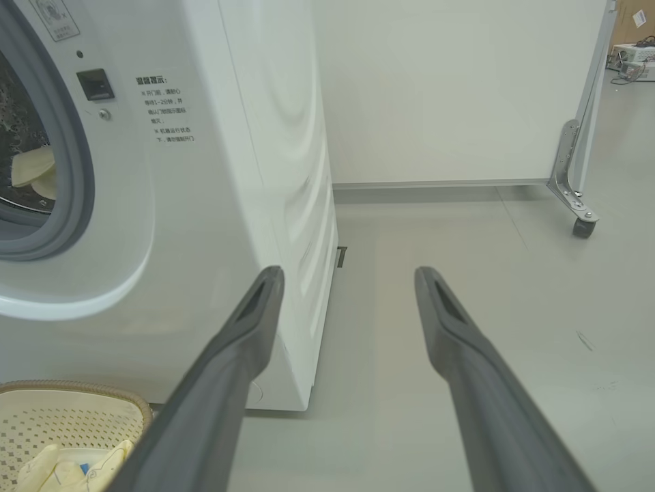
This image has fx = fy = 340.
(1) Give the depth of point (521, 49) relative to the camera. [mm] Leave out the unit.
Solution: 752
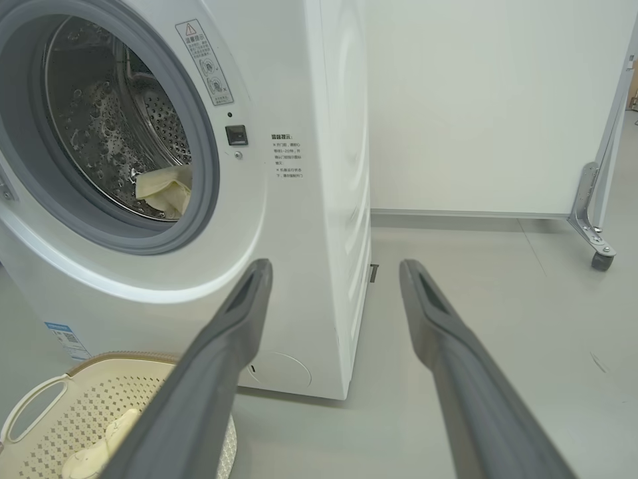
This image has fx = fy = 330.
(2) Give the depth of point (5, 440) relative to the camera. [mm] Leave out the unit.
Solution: 375
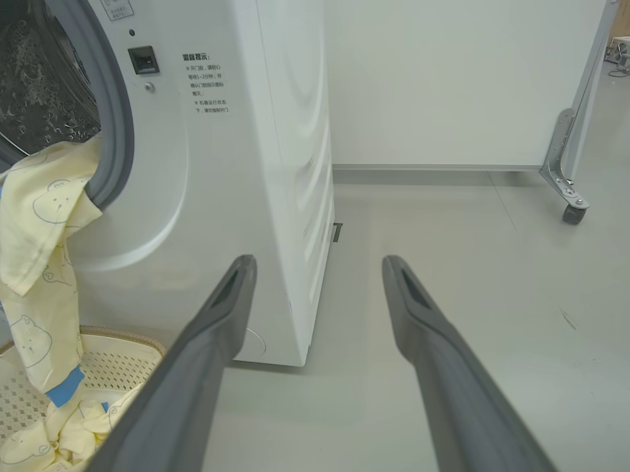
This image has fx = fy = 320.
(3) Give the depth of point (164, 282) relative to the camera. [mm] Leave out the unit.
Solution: 400
